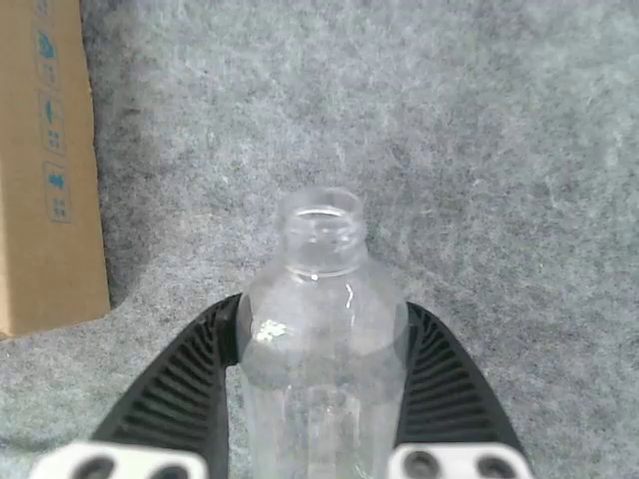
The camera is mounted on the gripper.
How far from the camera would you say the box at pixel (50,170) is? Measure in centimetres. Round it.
About 15 cm.
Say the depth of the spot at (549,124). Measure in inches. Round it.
The spot at (549,124) sits about 7 in away.
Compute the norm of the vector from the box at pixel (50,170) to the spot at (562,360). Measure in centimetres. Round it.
About 20 cm apart.
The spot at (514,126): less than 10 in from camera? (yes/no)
Yes
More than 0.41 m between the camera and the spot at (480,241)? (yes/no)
No
